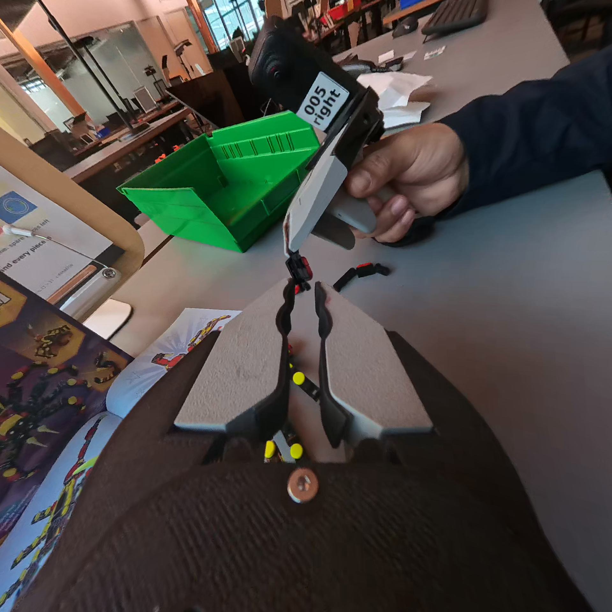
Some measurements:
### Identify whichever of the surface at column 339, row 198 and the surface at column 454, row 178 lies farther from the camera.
surface at column 454, row 178

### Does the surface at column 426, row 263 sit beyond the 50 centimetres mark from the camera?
No.

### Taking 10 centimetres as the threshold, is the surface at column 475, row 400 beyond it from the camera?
Yes.

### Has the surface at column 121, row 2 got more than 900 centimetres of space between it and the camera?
No.

